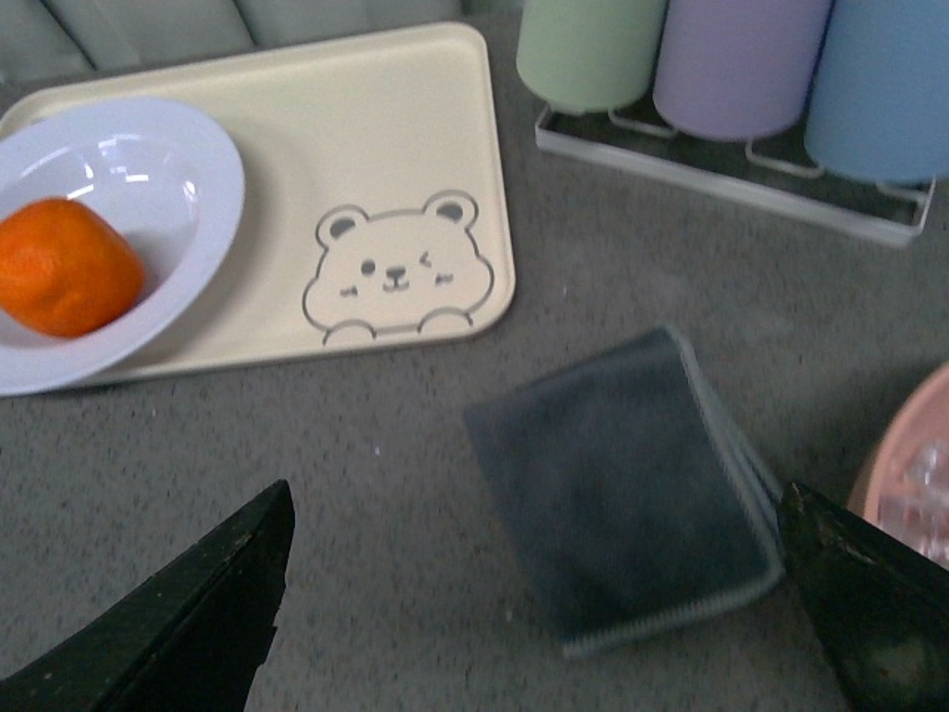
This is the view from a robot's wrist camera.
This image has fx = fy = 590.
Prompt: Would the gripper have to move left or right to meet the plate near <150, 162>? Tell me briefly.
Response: The plate near <150, 162> is positioned to the gripper's left.

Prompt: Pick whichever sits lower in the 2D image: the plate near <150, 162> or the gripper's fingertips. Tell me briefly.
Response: The gripper's fingertips are lower in the 2D image.

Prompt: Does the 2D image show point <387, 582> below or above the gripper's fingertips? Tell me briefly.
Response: Point <387, 582> appears below the gripper's fingertips in the 2D image.

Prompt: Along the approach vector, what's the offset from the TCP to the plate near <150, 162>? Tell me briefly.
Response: The gripper's remaining advance to be level with the plate near <150, 162> is 342 mm.

